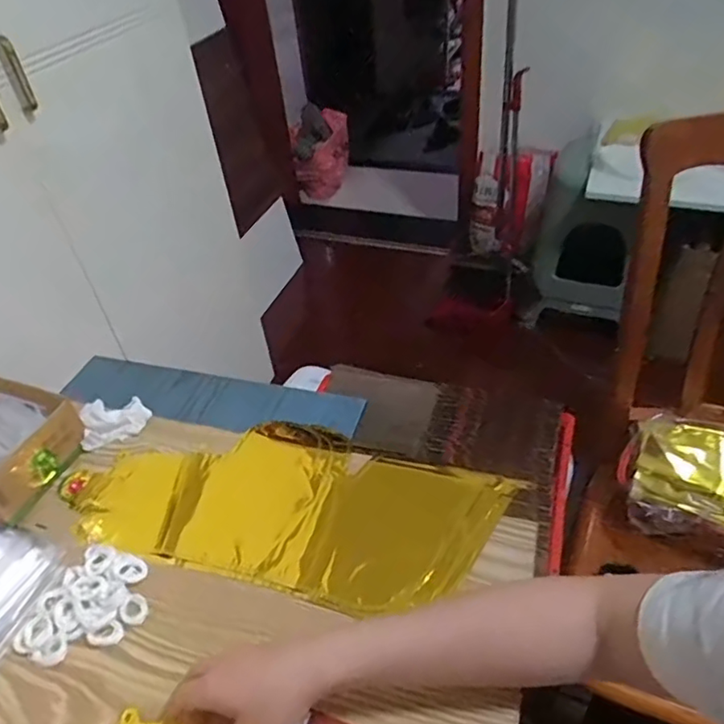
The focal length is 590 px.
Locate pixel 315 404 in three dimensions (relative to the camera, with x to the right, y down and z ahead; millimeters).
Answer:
(-57, 52, 727)

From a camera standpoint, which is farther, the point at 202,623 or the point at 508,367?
the point at 508,367

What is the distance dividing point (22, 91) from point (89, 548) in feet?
2.259

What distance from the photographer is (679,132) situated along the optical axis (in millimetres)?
779

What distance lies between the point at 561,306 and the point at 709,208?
526mm

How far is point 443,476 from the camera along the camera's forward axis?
614mm

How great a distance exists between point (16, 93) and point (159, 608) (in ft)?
2.509

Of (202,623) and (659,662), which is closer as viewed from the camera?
(659,662)

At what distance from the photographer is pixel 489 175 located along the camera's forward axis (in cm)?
201.6

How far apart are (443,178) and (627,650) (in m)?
2.159

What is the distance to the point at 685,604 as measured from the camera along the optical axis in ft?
1.130

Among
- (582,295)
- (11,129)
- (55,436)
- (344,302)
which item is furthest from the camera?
(582,295)

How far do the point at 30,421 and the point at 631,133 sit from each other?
2193 mm

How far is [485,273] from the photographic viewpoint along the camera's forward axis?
2.156 m

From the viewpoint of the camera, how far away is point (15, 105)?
0.865 m

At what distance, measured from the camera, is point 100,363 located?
30.33 inches

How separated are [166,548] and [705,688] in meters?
0.447

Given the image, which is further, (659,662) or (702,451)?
(702,451)

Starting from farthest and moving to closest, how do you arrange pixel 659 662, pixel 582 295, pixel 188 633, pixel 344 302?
1. pixel 582 295
2. pixel 344 302
3. pixel 188 633
4. pixel 659 662

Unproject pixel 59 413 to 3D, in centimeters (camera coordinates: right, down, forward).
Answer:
(-32.2, 5.5, 62.6)

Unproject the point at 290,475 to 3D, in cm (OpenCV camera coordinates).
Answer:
(-7.6, 12.0, 61.8)

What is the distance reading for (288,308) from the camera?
1.792 m

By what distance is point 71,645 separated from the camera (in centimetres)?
50.2
